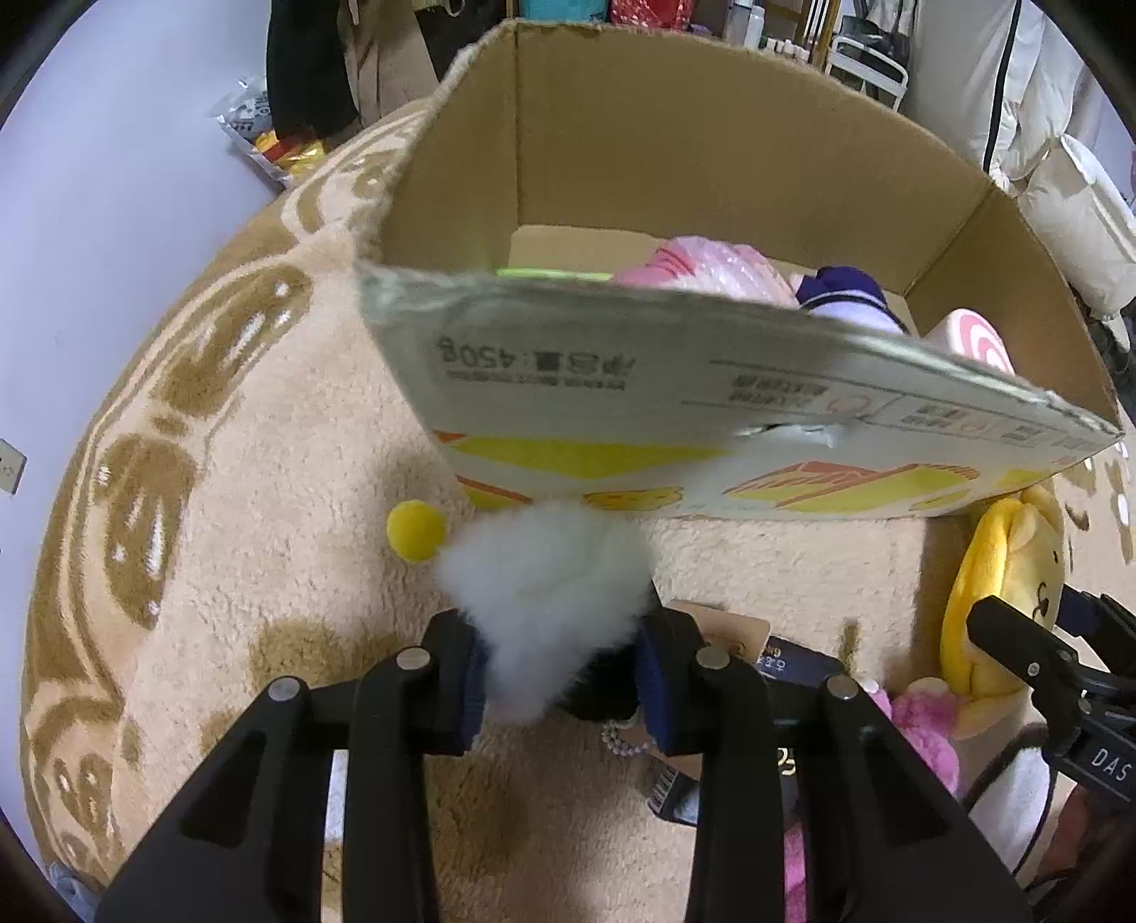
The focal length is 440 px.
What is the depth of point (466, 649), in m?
0.081
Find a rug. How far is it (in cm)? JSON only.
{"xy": [214, 556], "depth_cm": 13.3}
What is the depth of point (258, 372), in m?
0.168
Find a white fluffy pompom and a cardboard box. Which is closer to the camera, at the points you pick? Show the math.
White fluffy pompom: pixel (554, 581), depth ~ 9.1 cm
Cardboard box: pixel (566, 145), depth ~ 14.6 cm
Depths: 9.1 < 14.6
Closer: white fluffy pompom
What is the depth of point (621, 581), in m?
0.094
